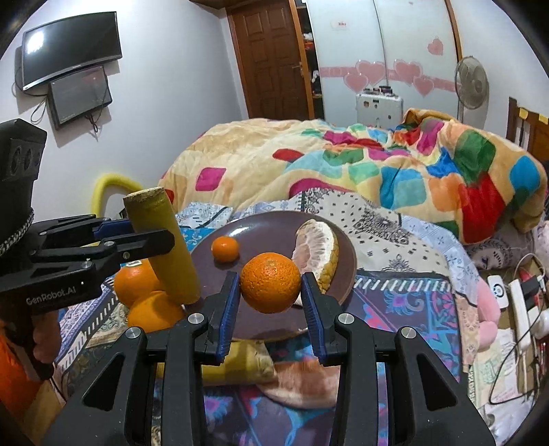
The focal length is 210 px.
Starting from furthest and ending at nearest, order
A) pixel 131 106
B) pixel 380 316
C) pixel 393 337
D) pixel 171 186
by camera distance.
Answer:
1. pixel 131 106
2. pixel 171 186
3. pixel 380 316
4. pixel 393 337

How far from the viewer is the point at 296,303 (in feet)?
0.598

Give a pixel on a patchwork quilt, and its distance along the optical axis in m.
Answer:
[377,172], 0.430 m

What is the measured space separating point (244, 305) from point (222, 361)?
14.1 centimetres

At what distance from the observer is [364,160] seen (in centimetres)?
50.7

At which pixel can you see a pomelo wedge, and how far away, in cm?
(302,384), 11.9 cm

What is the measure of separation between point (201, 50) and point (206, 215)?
2.205 meters

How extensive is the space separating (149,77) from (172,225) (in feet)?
5.617

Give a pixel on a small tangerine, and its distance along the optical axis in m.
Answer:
[224, 249], 0.245 m

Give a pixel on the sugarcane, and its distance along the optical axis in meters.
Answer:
(176, 269), 0.156 meters

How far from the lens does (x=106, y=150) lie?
96.1 centimetres

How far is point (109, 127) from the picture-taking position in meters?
0.938

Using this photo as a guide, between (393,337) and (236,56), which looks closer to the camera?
(393,337)

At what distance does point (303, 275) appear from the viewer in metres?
0.115

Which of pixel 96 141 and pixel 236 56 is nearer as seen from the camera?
pixel 96 141

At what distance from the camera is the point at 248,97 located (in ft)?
7.678

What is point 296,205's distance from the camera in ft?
1.279

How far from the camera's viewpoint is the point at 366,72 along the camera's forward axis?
131.9 centimetres

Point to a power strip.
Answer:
(518,309)

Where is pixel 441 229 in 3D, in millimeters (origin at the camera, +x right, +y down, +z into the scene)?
(358, 3, 331)

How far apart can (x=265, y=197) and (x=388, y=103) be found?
138.4cm

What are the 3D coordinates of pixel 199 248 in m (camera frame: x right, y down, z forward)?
(-0.089, 0.028, 0.266)
